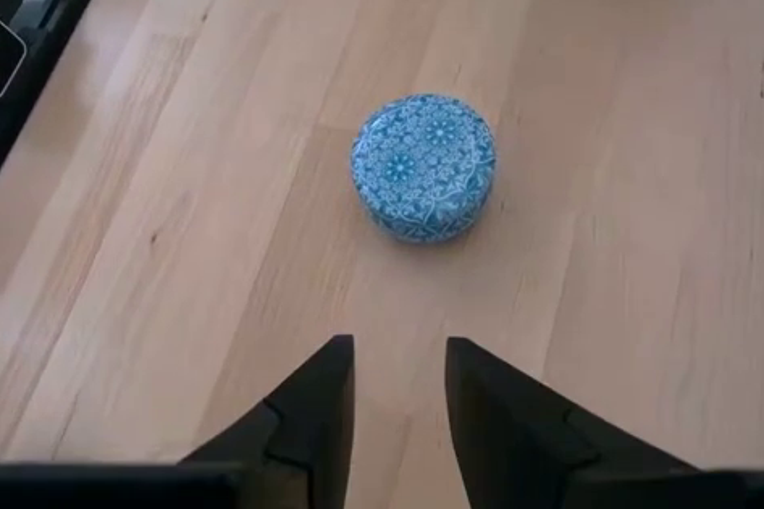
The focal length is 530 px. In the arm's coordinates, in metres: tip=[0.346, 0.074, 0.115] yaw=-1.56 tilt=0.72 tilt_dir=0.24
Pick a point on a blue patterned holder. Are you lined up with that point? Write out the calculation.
Blue patterned holder: at (425, 143)
Going straight down, the gripper lands at: (437, 408)
Error right in the image ≈ 0.002 m
Error up in the image ≈ 0.103 m
Image right, in the arm's axes = (cos(yaw), sin(yaw)) = (cos(-1.56), sin(-1.56)) = (0.011, -1.000)
Image up, in the arm's axes = (-sin(yaw), cos(yaw)) = (1.000, 0.011)
Move = error right × image right + error up × image up = 0.002 × (0.011, -1.000) + 0.103 × (1.000, 0.011) = (0.103, -0.001) m
New position = tip + move = (0.346, 0.074) + (0.103, -0.001) = (0.449, 0.073) m
Length of the move = √(0.103² + (-0.001)²) = 0.103 m
Lined up (within 0.02 m)? 0.103 ≥ 0.02, so no
